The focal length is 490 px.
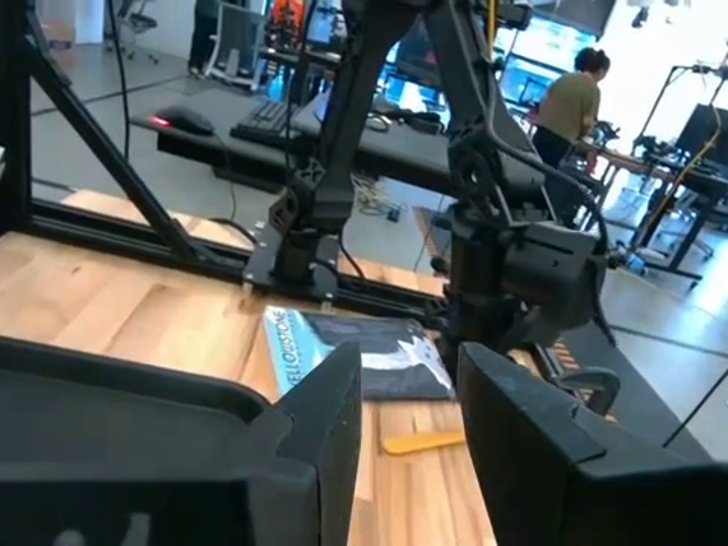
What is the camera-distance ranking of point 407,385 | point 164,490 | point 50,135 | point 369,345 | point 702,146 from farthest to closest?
point 702,146, point 50,135, point 369,345, point 407,385, point 164,490

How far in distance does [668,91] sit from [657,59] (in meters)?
0.303

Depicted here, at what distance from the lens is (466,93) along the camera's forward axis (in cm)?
42.0

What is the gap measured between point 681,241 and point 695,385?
6.316ft

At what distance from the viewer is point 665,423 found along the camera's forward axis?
2.163 m

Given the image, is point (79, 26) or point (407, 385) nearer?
point (407, 385)

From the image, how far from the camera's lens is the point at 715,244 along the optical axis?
4576 mm

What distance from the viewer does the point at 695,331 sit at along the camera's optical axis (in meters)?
3.258

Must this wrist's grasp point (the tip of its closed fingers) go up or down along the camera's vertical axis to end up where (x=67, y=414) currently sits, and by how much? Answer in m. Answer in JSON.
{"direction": "down", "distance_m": 0.096}

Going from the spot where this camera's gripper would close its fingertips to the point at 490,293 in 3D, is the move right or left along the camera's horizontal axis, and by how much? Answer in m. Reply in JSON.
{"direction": "right", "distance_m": 0.099}

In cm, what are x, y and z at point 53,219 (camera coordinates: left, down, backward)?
(40.6, -7.0, -64.2)

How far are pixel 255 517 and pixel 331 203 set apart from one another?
0.589 m

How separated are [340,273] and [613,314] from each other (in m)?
2.920

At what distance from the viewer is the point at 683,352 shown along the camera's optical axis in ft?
9.539

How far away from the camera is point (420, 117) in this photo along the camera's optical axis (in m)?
1.387

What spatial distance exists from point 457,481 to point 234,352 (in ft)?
0.857

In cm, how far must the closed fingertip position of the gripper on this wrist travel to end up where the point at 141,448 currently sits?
35.7

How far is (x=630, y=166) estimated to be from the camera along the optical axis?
157.98 inches

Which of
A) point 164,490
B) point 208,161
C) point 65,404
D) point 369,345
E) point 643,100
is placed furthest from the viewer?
point 643,100

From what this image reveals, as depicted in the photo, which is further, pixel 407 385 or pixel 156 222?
pixel 156 222

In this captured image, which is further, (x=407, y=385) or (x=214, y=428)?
(x=407, y=385)

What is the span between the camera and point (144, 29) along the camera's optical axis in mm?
5135

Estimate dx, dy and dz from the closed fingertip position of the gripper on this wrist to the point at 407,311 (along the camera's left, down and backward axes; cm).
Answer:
(-4.9, 3.5, -57.6)

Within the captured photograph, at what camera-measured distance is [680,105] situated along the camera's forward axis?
4.411 meters

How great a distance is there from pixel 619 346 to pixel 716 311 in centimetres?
164.7

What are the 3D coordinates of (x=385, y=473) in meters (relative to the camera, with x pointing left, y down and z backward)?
(-0.020, 0.180, -0.439)

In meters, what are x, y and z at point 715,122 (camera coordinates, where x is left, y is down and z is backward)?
(-2.622, -1.127, -3.609)
